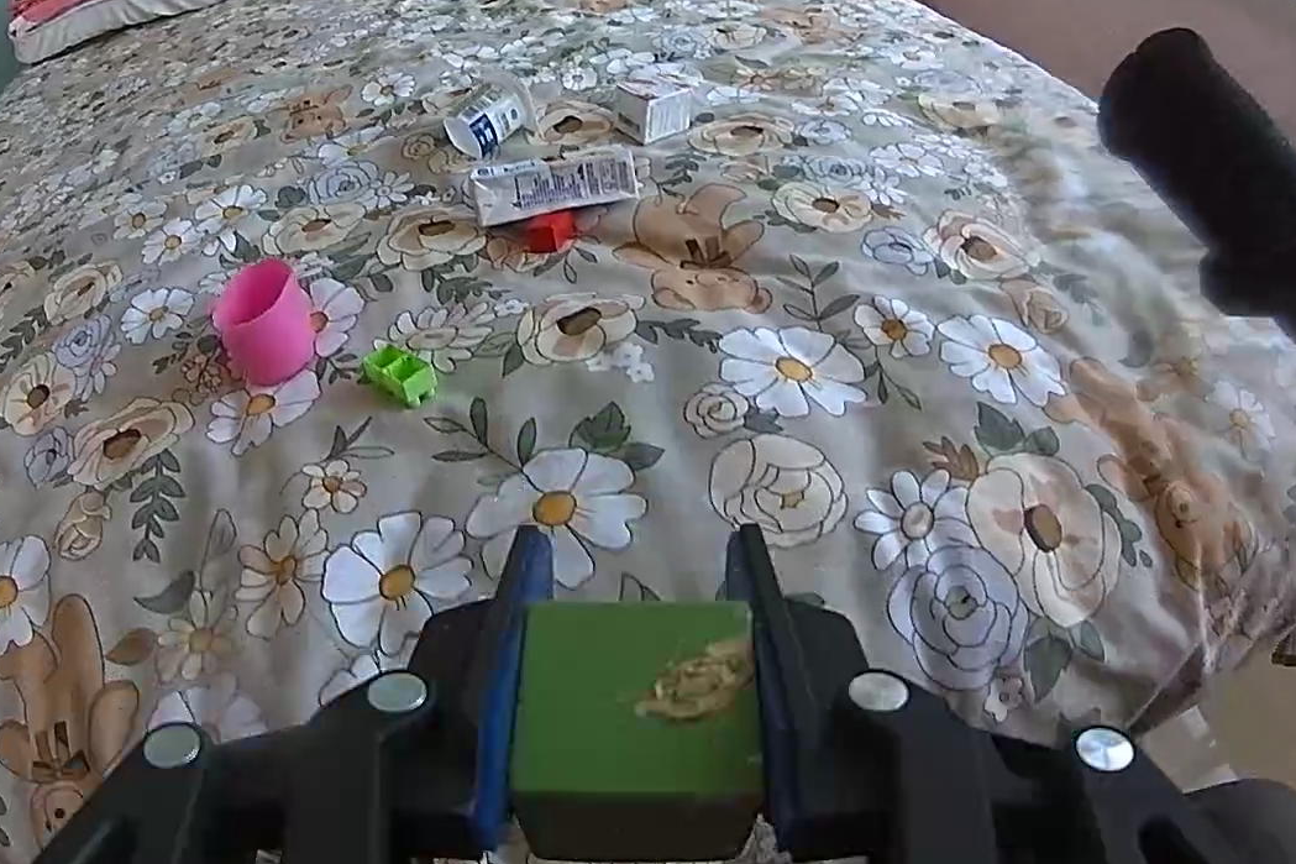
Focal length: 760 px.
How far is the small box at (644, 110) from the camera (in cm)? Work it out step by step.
Physical size ≈ 7.2 cm
Edges: (614, 110), (694, 110)
Apparent size = 694 - 614 = 80 px
Distance = focal length · physical size / apparent size = 760 · 7.2 / 80 = 68.4 cm
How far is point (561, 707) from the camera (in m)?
0.09
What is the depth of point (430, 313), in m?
0.49
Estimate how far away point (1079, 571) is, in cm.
31.8
